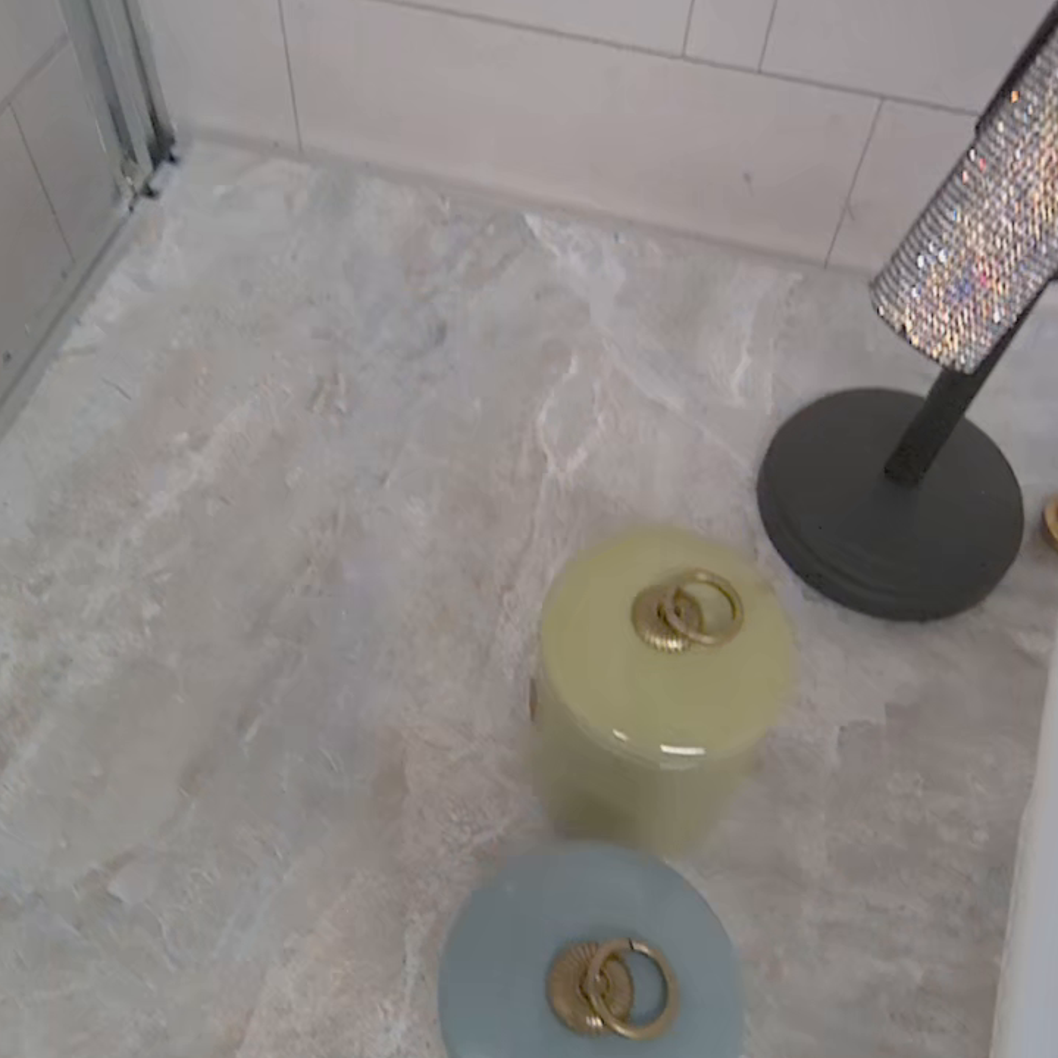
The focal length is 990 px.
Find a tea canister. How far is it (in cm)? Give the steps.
Pixel: (664, 666)
Opposite edges: (537, 664), (779, 712)
Size in the image = √((779 - 537)² + (712 - 664)²) = 247 px
Actual size ≈ 7.2 cm
Distance = focal length × actual size / size in the image = 990 × 7.2 / 247 = 28.9 cm
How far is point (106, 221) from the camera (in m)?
0.51
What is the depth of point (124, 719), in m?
0.38
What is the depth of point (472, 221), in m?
0.51
